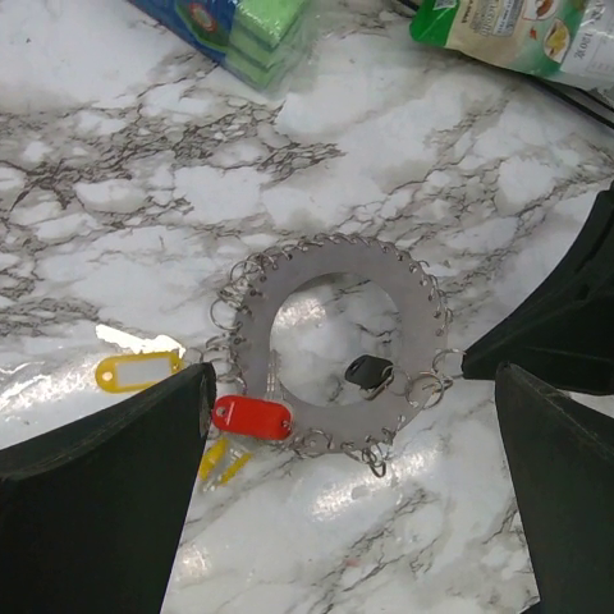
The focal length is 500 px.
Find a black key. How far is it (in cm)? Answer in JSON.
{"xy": [369, 374], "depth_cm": 31.9}
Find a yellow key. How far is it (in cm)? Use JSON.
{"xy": [138, 371], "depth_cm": 30.5}
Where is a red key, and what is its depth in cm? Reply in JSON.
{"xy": [252, 416], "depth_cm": 29.3}
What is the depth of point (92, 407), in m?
0.293
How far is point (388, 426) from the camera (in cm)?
29.6
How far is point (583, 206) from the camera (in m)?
0.473
